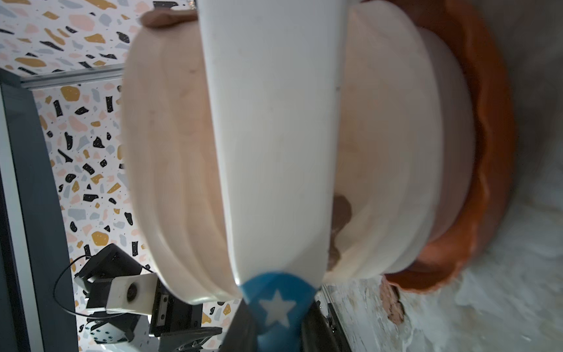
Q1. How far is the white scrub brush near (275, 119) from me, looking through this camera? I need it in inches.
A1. 2.1in

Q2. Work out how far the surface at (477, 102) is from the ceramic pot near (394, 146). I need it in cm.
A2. 3.4cm

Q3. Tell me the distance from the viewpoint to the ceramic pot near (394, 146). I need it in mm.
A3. 98mm

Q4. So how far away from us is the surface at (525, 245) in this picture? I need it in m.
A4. 0.099m

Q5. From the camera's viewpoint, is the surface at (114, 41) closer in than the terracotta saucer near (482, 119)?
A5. no

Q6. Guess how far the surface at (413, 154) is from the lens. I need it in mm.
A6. 99mm

